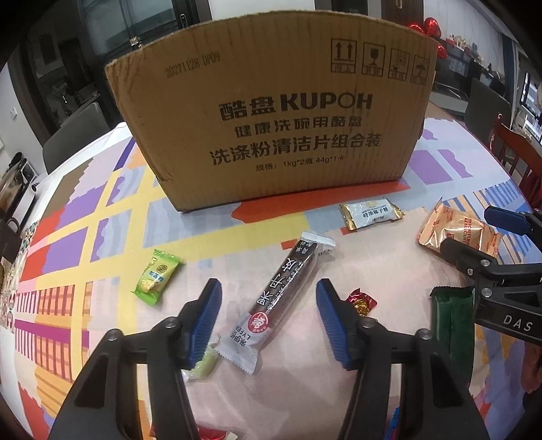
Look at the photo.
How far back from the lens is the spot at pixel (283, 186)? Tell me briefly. The range from the camera to the spot at pixel (283, 186) is 18 cm.
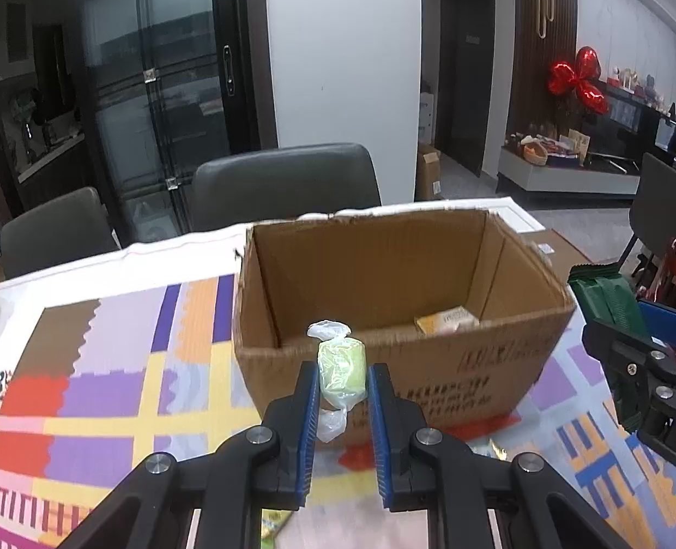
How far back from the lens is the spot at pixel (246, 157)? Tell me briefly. The range from the camera to the spot at pixel (246, 157) is 63 cm.
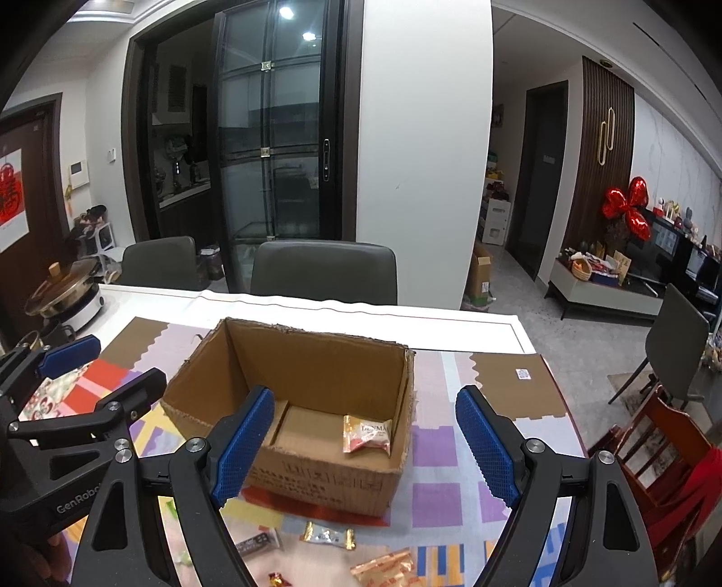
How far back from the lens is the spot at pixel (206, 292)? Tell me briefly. The range from the camera to the spot at pixel (206, 292) is 68 cm.
